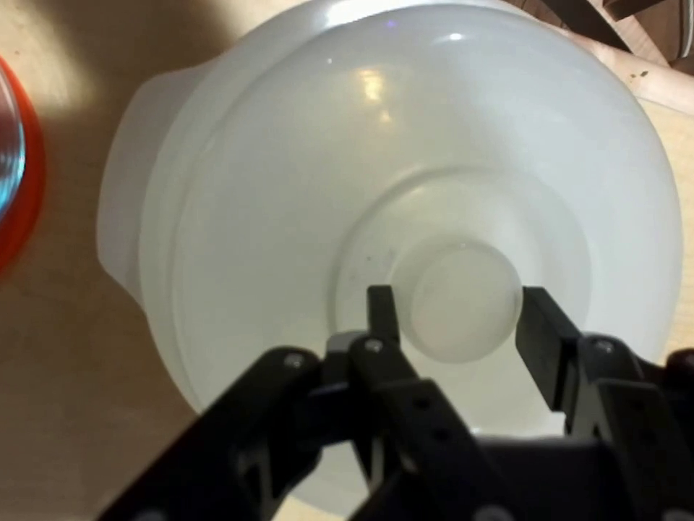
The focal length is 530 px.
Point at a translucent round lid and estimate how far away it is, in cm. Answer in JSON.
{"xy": [432, 161], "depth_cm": 16.9}
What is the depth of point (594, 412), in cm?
10.1
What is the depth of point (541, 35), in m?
0.17
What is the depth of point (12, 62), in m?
0.25
